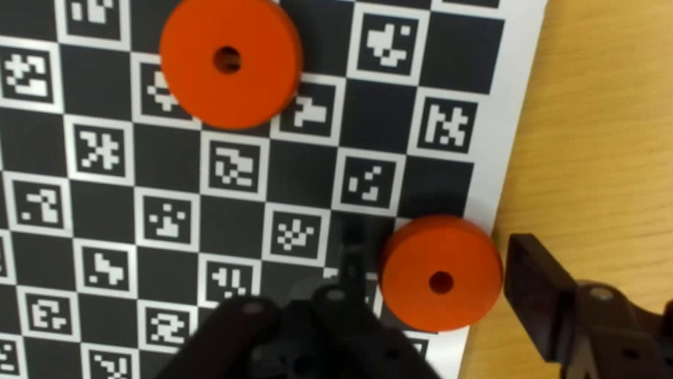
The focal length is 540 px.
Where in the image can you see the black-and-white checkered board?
[99,212]

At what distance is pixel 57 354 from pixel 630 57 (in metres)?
0.210

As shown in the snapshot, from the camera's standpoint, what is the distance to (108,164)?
6.35 inches

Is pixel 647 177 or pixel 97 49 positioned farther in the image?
pixel 647 177

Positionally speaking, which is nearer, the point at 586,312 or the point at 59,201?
the point at 586,312

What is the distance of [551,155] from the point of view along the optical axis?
17.0 cm

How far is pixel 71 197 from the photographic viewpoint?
0.544 feet

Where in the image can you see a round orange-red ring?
(441,308)

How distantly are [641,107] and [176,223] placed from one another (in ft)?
0.486

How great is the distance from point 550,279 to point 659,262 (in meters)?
0.071

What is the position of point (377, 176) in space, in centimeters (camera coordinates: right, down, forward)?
(1.2, -0.4, 15.9)

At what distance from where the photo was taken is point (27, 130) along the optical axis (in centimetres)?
15.9

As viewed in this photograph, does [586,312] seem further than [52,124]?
No

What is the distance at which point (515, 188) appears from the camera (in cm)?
17.3

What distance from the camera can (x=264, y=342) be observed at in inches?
4.22

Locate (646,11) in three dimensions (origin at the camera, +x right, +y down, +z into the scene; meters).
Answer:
(0.090, -0.052, 0.156)

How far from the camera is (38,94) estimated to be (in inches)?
6.09

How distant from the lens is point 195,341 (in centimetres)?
10.6
